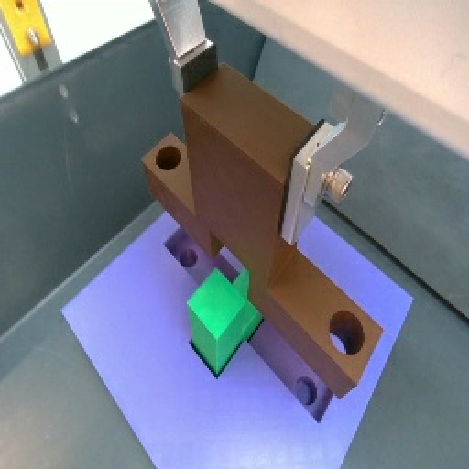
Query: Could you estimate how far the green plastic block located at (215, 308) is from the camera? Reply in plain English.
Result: The green plastic block located at (215, 308) lies at roughly 19.9 centimeters from the camera.
